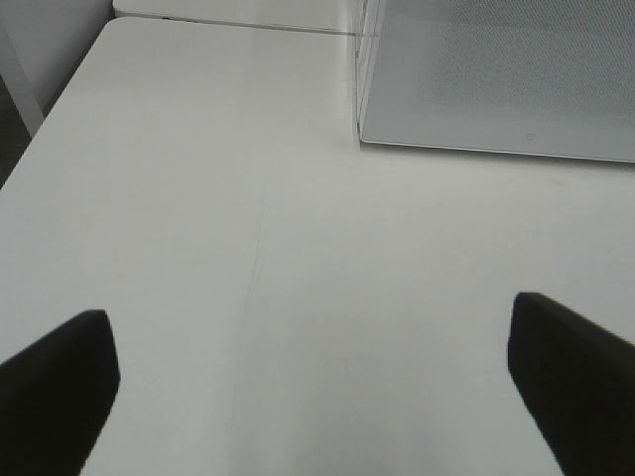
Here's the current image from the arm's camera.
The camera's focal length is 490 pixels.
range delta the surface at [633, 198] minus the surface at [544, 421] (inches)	16
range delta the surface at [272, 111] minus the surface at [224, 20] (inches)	-5
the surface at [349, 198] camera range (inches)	19
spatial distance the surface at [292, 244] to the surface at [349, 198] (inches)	3
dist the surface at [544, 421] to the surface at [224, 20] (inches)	27
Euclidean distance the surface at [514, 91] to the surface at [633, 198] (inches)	7
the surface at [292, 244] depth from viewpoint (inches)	18
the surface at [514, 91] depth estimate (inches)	18
